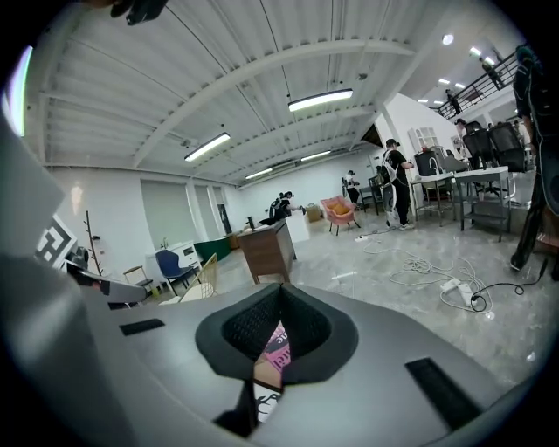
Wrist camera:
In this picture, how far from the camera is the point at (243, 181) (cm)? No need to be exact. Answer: Around 479cm
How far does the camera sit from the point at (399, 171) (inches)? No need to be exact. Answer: Around 63in
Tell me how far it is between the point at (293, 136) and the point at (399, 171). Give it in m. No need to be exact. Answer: Around 2.66m
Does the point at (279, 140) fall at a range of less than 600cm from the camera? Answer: Yes
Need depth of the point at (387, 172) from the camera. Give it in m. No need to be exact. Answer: Around 1.77m
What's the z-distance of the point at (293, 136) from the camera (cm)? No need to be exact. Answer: Around 315cm
